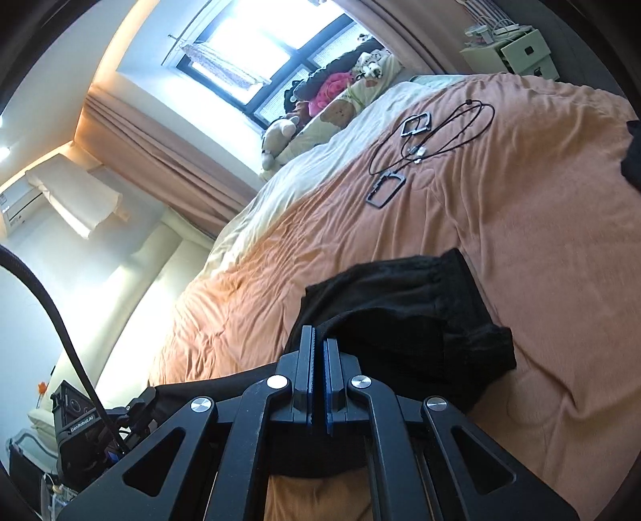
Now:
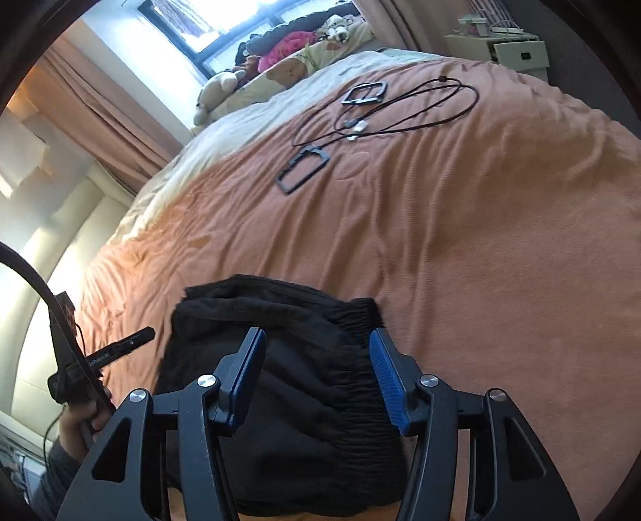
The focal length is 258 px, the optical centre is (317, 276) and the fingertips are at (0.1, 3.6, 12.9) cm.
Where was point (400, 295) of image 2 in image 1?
[471, 247]
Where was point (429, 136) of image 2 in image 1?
[468, 149]
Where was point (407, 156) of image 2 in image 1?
[458, 165]
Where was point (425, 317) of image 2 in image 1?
[489, 254]
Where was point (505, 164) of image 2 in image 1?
[517, 155]
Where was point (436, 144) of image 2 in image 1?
[474, 153]
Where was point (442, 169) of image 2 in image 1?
[481, 168]
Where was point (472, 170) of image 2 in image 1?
[499, 164]
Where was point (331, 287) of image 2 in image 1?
[429, 253]
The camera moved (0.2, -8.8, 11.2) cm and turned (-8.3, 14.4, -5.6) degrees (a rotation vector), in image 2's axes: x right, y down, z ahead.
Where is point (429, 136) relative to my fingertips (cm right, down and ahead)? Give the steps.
Match in image 1: (468, 149)
Lens distortion: too large to triangulate
Estimated depth ≈ 22.3 cm
Right of the camera ≈ 11.9 cm
Down from the camera ≈ -14.8 cm
Offset = (right, down, depth) - fingertips = (11.9, -14.8, 22.3) - (0.1, 3.6, 12.9) = (11.8, -18.4, 9.4) cm
If I closed now, would that point be between the fingertips? no
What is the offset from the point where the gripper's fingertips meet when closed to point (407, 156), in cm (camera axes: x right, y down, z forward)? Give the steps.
Match in image 1: (458, 165)
Lens distortion: too large to triangulate
Estimated depth ≈ 22.8 cm
Right of the camera ≈ 9.1 cm
Down from the camera ≈ -12.2 cm
Offset = (right, down, depth) - fingertips = (9.1, -12.2, 22.8) - (0.1, 3.6, 12.9) = (9.0, -15.8, 9.9) cm
If I closed now, would that point be between the fingertips? no
